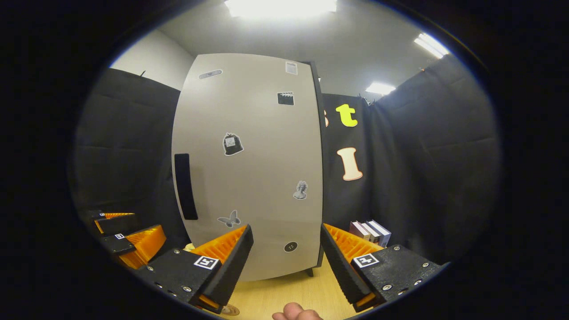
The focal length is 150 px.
| the surface at (186, 108) observed depth | 0.212 m. |
| depth of the door at pixel (249, 169) | 0.270 m. |
| the surface at (371, 203) depth | 0.925 m. |
| camera proximity the surface at (325, 111) vs the surface at (225, 161) | The surface at (225, 161). |
| larger camera distance the surface at (370, 101) or the surface at (394, 124) | The surface at (370, 101). |
| measured depth of the surface at (270, 136) | 0.291 m. |
